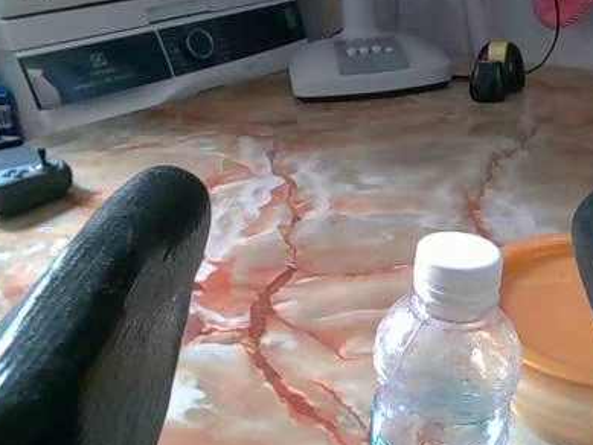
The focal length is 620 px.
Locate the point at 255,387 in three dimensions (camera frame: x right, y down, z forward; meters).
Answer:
(-0.022, 0.091, 0.353)

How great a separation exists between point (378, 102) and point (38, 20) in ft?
1.71

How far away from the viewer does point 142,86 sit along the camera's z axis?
102.1cm

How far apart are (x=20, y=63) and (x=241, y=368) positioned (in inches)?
28.97

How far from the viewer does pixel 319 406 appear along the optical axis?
33.3 cm

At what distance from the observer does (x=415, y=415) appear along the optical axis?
207mm

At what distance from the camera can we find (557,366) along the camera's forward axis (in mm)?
248

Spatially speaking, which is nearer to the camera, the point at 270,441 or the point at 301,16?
the point at 270,441

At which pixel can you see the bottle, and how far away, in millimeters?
(442, 406), 202 millimeters

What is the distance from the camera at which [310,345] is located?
15.02 inches

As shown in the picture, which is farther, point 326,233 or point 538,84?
point 538,84

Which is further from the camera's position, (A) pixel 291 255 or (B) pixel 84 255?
(A) pixel 291 255

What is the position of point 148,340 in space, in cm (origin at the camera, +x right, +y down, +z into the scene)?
(-1.8, 1.4, 7.8)

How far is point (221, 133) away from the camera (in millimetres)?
781

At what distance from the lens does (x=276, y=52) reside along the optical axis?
1203mm

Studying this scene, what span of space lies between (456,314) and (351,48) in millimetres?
744

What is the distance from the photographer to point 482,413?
0.666 feet

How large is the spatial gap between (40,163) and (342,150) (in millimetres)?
308
